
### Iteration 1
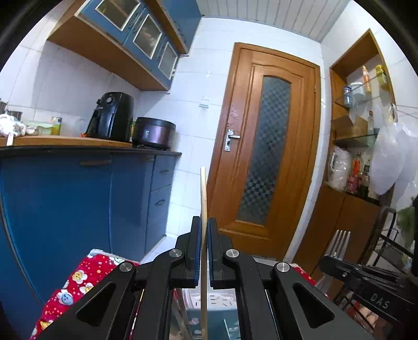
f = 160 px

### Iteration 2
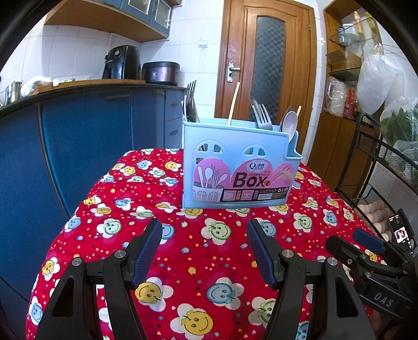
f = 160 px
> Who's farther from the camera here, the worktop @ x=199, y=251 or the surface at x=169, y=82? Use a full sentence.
Checking the worktop @ x=199, y=251 against the surface at x=169, y=82, the farther from the camera turns out to be the surface at x=169, y=82.
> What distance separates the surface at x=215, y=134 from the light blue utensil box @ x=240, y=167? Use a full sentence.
Measured in 3D, the distance from the surface at x=215, y=134 to the light blue utensil box @ x=240, y=167 is 0.056 m.
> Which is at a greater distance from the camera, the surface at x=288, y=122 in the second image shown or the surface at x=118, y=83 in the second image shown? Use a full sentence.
Ranking the surface at x=288, y=122 in the second image shown and the surface at x=118, y=83 in the second image shown by depth, the farther comes out as the surface at x=118, y=83 in the second image shown.
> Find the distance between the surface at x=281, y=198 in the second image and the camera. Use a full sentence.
The camera's distance to the surface at x=281, y=198 in the second image comes out to 0.262 m.
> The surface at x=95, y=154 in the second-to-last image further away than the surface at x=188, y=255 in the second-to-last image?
Yes.
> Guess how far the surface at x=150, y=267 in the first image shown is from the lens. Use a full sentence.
The surface at x=150, y=267 in the first image shown has a depth from the camera of 0.072 m.
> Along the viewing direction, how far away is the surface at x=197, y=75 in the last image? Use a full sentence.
The surface at x=197, y=75 in the last image is at a depth of 1.216 m.
